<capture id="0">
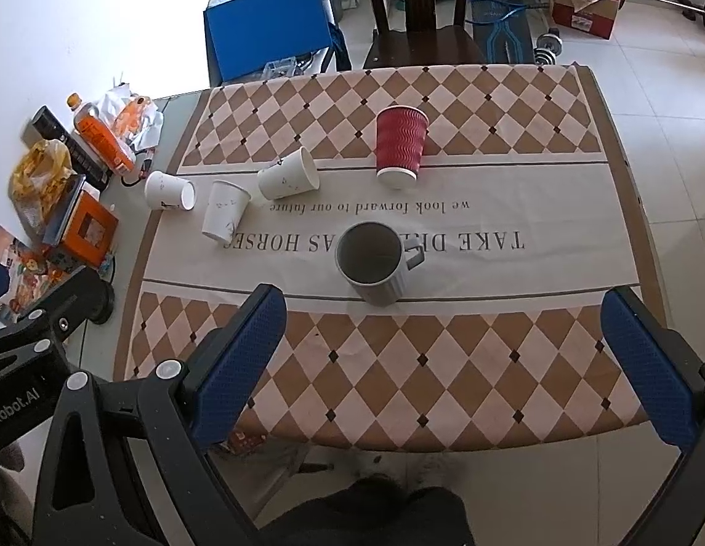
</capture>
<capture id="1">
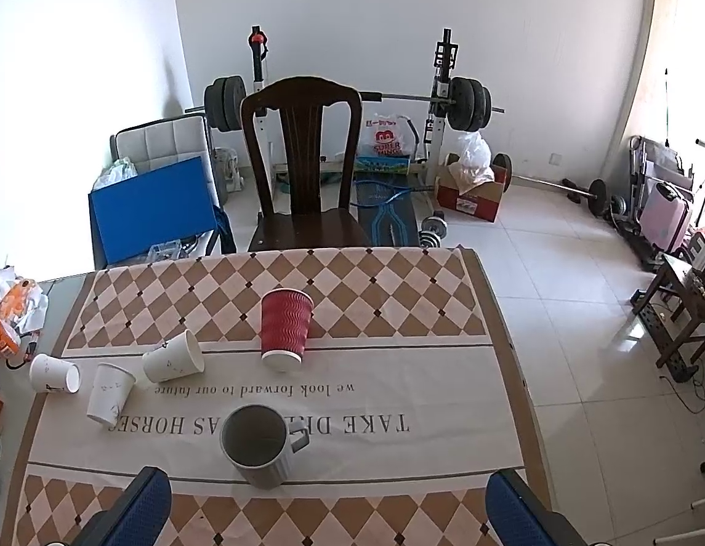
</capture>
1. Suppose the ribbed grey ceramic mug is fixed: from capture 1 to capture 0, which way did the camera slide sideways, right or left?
left
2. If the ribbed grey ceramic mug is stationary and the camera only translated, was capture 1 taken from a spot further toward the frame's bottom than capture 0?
no
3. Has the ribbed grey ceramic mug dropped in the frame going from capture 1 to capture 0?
no
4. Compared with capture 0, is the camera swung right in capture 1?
yes
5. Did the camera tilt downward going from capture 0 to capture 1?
no
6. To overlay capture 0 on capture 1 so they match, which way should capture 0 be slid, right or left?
left
